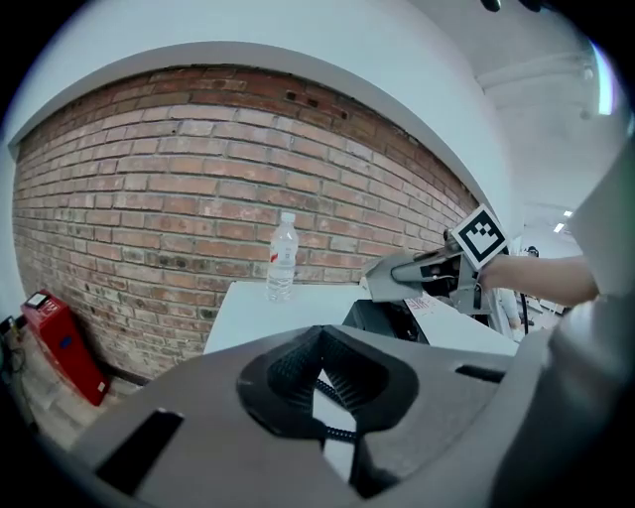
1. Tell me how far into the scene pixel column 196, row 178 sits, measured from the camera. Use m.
Approximately 0.335 m.
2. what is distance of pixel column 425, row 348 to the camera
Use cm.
About 6.4 cm.
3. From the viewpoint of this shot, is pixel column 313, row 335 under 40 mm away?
no
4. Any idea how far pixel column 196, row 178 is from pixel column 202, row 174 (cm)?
That's roughly 2.1 cm.
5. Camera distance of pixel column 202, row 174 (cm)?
Roughly 33.9 cm from the viewpoint.
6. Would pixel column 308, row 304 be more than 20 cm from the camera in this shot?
yes
